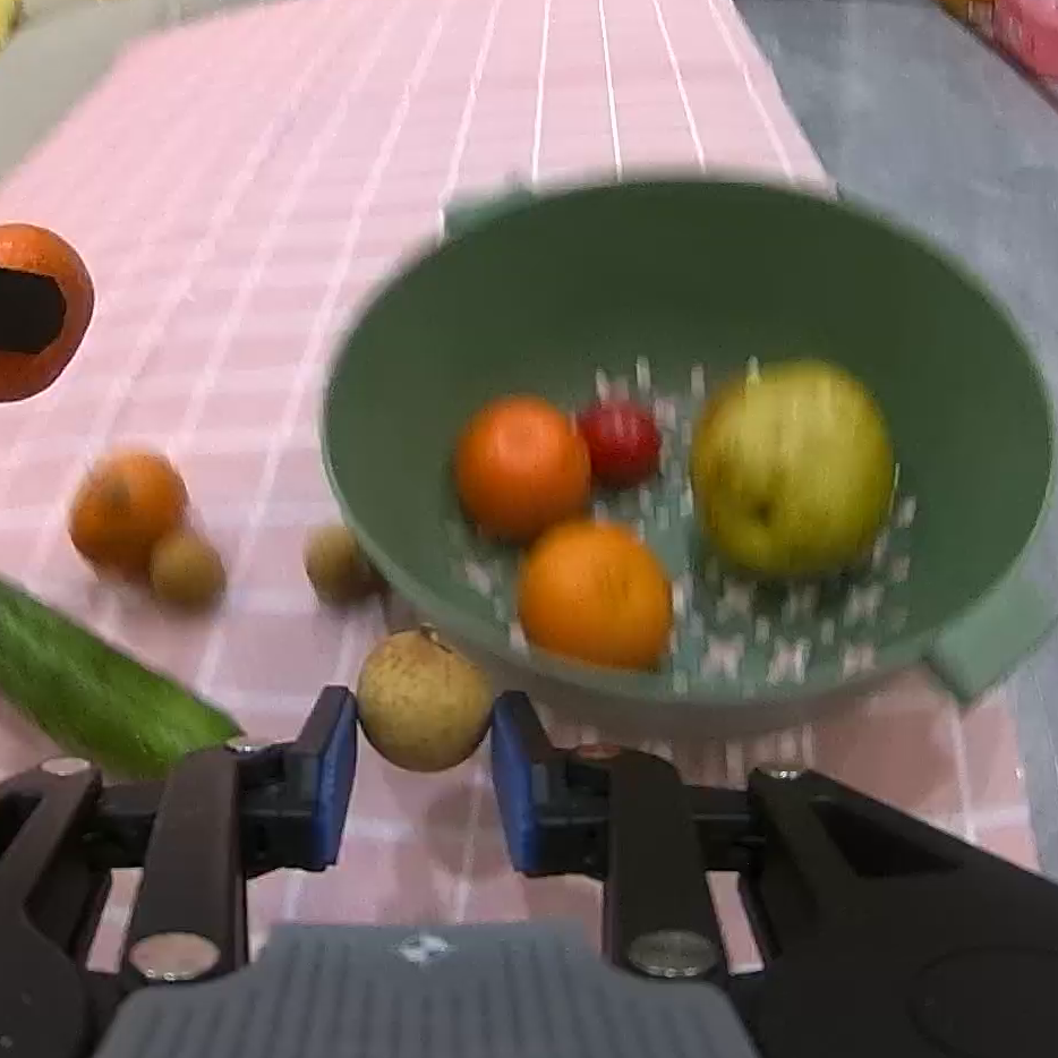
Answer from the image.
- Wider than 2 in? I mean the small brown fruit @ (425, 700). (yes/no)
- no
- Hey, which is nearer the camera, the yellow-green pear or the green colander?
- the yellow-green pear
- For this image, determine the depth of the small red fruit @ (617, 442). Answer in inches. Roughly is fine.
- 11 in
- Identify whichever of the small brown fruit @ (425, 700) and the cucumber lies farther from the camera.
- the cucumber
